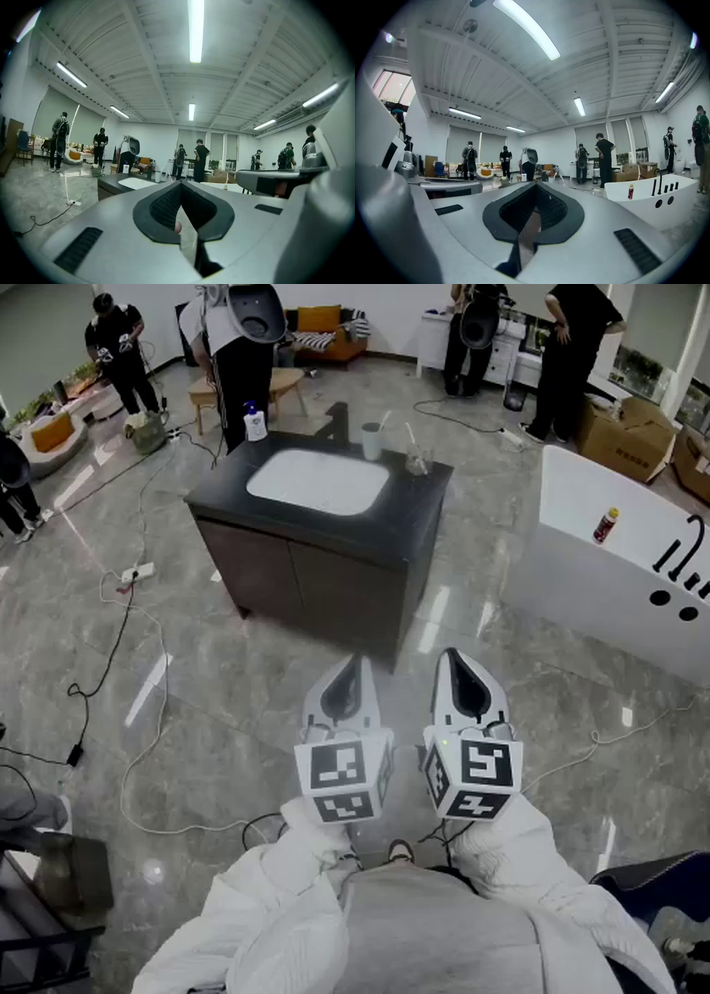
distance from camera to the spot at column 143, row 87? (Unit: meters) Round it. 2.2 m.
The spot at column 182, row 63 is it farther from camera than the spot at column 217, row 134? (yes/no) No.
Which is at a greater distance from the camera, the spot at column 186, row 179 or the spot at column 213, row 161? The spot at column 213, row 161.
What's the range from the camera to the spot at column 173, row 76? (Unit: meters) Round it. 1.7 m.
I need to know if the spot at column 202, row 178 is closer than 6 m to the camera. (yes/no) Yes.
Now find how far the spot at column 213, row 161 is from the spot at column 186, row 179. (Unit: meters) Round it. 1.8 m.
